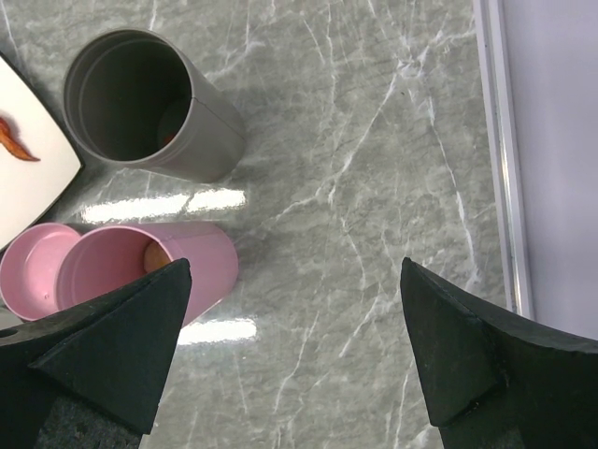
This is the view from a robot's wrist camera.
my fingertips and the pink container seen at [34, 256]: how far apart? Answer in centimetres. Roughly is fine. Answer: My estimate: 44 cm.
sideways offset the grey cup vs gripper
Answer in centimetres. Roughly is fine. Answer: My estimate is 17 cm to the left.
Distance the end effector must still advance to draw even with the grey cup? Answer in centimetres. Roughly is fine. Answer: 25 cm.
